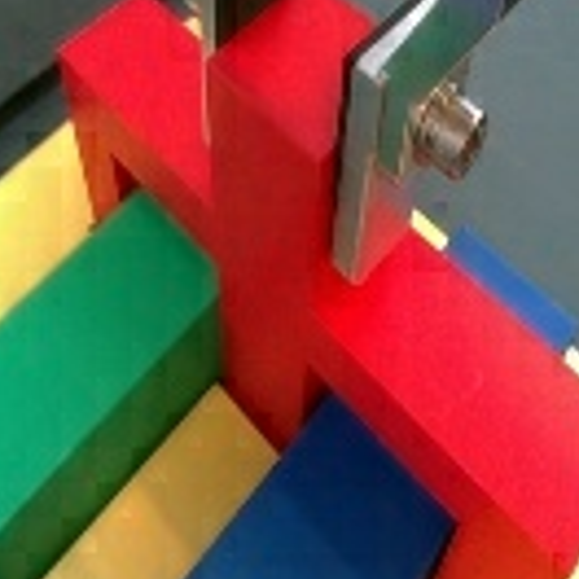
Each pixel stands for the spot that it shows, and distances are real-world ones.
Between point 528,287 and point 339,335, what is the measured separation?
6.5 cm

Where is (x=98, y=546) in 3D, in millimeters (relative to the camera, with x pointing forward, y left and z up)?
(176, 50, -50)

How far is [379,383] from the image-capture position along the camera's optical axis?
0.459 ft

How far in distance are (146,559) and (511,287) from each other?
109 millimetres

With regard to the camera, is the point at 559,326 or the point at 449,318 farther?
the point at 559,326

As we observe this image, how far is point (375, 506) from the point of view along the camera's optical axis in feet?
0.509

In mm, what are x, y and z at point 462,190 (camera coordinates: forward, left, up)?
(306, -76, 32)

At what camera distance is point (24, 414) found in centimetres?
16.4

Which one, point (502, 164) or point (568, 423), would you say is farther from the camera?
point (502, 164)

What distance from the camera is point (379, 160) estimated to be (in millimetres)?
116

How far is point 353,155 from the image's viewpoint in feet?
0.389

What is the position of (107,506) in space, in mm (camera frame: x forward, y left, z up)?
(186, 50, -45)

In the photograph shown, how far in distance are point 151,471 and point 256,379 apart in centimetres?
3.5

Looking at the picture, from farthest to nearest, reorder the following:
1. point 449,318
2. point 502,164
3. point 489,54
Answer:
point 489,54
point 502,164
point 449,318

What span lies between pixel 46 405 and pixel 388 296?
3.33 inches

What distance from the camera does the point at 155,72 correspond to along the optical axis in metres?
0.180

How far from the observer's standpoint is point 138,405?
17.4cm

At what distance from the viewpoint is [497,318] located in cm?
15.0

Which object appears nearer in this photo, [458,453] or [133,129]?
[458,453]

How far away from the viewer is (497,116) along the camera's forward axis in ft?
1.075

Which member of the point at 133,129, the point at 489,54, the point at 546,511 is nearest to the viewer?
the point at 546,511

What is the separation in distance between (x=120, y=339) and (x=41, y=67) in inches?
7.50
